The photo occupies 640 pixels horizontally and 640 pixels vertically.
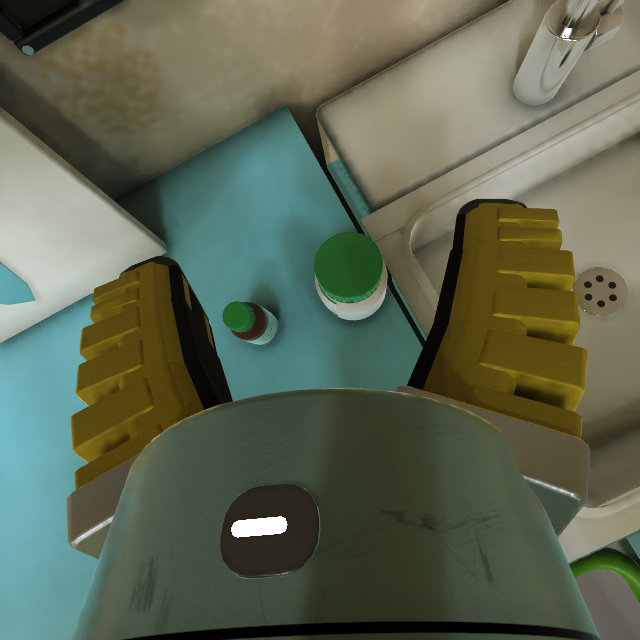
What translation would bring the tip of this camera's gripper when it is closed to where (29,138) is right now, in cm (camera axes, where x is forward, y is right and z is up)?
(10.9, -17.5, 9.8)

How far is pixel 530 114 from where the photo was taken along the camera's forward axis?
1.160ft

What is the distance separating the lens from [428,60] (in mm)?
376

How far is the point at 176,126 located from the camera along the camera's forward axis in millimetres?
334

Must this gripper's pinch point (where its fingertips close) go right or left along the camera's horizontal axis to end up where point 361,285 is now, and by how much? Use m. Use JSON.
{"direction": "right", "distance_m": 0.028}

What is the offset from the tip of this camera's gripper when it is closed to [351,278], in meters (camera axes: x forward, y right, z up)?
(0.139, 0.022, 0.017)

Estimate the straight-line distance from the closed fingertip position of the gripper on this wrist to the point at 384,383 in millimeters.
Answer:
215

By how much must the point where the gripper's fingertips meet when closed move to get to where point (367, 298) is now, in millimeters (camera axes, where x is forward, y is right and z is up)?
(160, 35, 4)

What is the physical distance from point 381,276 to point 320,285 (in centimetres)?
4.3

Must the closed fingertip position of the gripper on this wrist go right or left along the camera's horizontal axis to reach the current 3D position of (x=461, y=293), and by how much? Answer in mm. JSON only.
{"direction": "right", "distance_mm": 30}

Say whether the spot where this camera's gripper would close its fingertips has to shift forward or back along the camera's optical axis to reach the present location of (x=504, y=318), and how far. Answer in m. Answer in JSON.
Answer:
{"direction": "back", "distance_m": 0.046}

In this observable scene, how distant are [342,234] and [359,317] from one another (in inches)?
3.05

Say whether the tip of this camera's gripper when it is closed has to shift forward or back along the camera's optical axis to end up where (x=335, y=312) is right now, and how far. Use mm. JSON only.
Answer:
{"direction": "forward", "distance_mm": 184}

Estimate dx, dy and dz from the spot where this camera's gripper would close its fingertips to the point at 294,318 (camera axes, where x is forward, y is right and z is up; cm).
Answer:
(21.7, -2.3, -1.0)

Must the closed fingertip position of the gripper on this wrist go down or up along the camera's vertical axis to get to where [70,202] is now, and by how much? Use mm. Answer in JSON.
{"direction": "up", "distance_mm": 73}

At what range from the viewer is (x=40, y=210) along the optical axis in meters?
0.267

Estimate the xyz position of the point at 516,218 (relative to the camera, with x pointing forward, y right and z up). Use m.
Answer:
(0.094, 0.049, 0.025)

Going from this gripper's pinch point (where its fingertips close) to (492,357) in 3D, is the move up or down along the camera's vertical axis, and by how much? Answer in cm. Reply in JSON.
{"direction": "down", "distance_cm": 1.8}

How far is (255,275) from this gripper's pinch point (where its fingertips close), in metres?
0.238

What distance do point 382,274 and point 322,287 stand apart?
0.161ft
